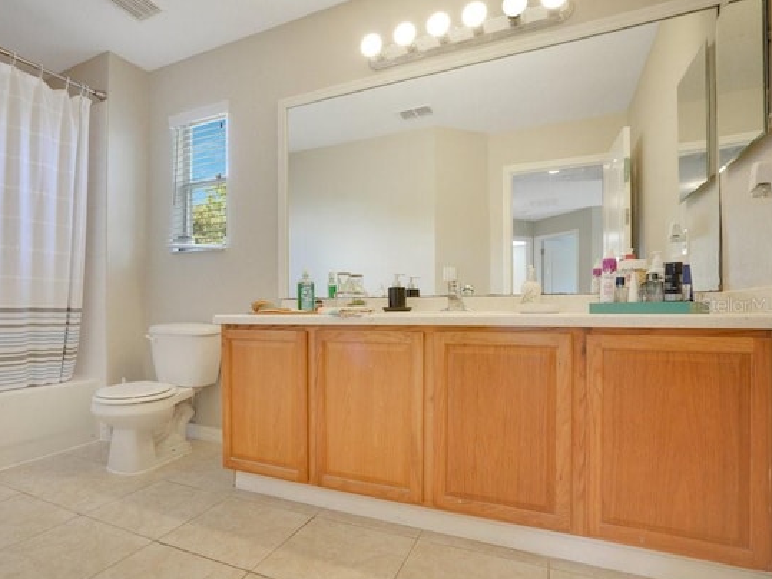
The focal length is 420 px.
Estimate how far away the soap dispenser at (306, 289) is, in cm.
216.0
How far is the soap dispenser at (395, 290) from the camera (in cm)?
194.3
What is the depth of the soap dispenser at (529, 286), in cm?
174.0
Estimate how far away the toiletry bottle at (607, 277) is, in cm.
153.3
